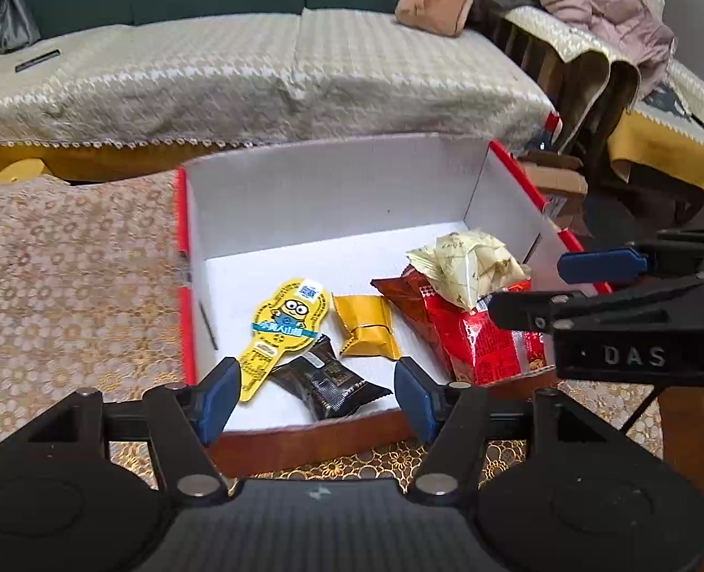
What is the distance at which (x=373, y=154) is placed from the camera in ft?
1.068

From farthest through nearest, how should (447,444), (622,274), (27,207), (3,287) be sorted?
(27,207) → (3,287) → (622,274) → (447,444)

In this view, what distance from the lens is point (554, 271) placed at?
0.295 metres

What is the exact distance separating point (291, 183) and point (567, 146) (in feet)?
3.411

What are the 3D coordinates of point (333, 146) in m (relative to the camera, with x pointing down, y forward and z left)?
(-0.110, 0.308, 0.014)

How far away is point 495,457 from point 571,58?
36.98 inches

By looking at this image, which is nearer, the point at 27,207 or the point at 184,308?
the point at 184,308

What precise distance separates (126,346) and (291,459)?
172mm

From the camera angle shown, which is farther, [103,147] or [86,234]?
[103,147]

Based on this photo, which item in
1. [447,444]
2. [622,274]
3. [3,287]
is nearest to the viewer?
[447,444]

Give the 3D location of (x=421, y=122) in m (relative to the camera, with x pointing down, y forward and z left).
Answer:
(-0.383, 0.897, -0.170)

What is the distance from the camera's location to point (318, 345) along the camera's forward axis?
30.2 centimetres

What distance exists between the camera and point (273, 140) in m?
0.901

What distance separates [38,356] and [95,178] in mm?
853

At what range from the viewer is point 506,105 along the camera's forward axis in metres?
0.866

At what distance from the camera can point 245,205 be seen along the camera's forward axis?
32.4 centimetres

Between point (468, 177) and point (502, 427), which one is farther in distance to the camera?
point (468, 177)

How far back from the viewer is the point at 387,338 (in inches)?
12.15

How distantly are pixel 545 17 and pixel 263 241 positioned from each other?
1.085 metres

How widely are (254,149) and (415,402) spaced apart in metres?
0.242

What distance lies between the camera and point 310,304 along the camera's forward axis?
327mm

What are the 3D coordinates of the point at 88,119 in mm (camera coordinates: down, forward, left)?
(-408, 785, 644)

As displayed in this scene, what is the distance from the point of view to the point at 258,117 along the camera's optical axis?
0.853m
